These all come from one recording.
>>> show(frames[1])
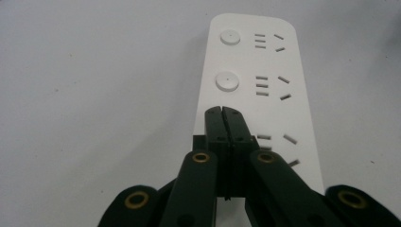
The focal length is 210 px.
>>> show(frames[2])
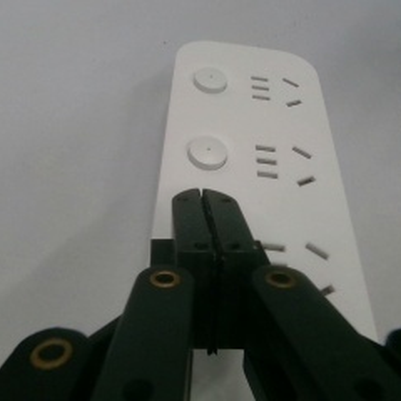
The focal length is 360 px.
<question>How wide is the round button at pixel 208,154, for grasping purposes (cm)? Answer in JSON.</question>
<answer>{"result_cm": 1.4}</answer>
